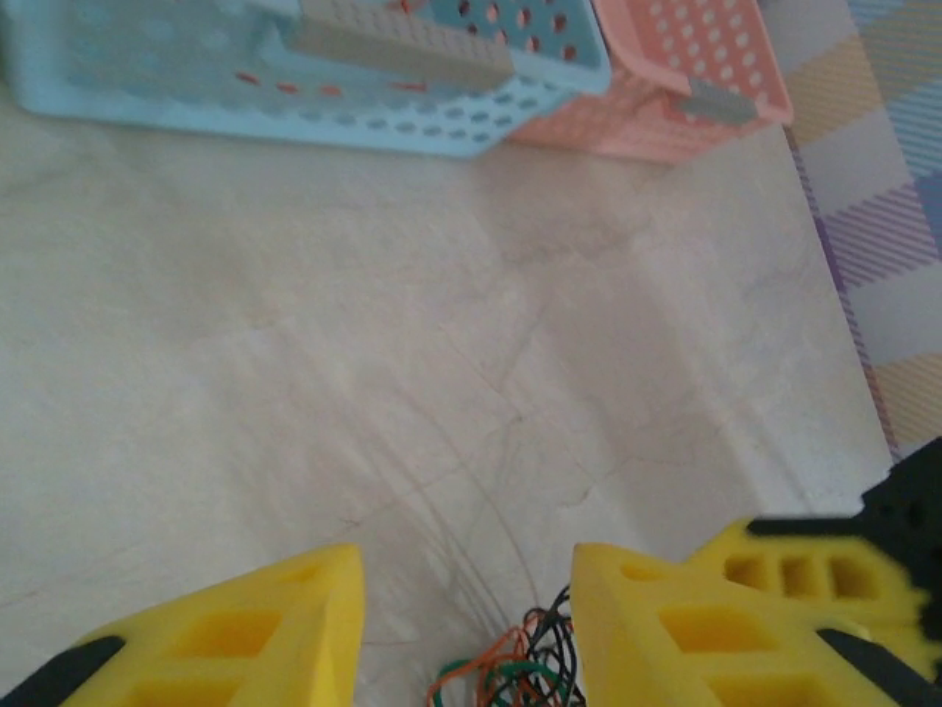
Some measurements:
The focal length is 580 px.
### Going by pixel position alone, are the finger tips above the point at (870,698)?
Yes.

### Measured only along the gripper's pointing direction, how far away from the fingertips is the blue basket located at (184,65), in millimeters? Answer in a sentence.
The forward offset of the blue basket located at (184,65) from the gripper's fingertips along the approach axis is 121 millimeters.

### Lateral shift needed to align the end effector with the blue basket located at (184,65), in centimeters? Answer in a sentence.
Lining my fingers up with the blue basket located at (184,65) takes a sideways move of 8.2 centimeters left.

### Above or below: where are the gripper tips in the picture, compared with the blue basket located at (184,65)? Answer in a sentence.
In the picture, the gripper tips are below the blue basket located at (184,65).

